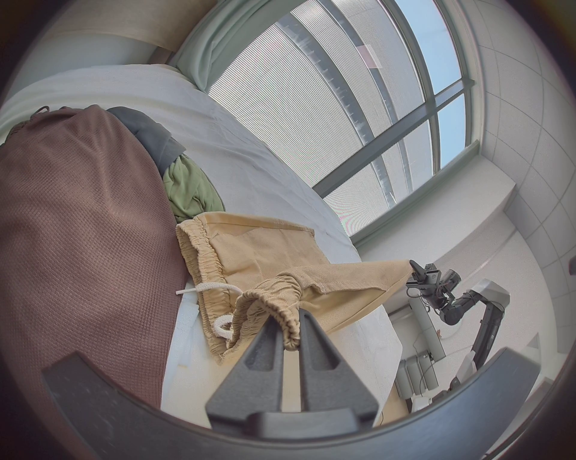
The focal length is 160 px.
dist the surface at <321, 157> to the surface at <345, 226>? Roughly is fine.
Around 97 cm.
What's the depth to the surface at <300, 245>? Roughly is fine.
That's 43 cm.
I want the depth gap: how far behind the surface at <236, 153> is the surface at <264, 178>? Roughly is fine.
Something like 9 cm.
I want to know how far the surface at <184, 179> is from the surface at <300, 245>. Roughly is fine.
They're about 32 cm apart.
